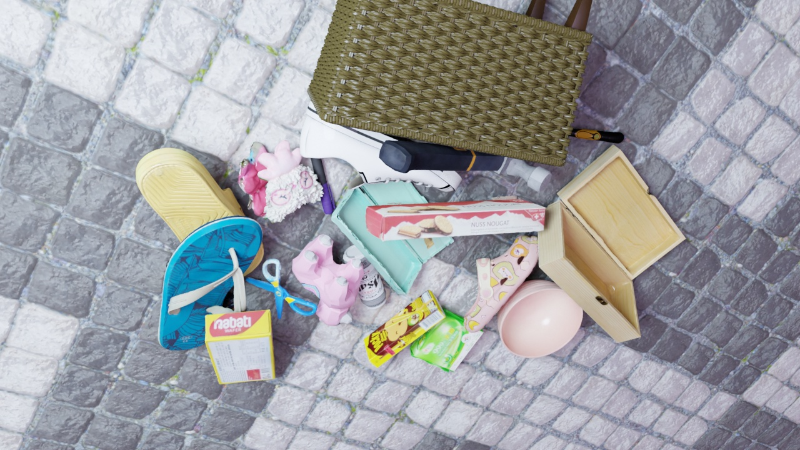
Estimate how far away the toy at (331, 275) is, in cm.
89.3
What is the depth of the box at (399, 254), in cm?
90.0
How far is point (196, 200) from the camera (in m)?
0.76
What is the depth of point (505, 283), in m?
0.93
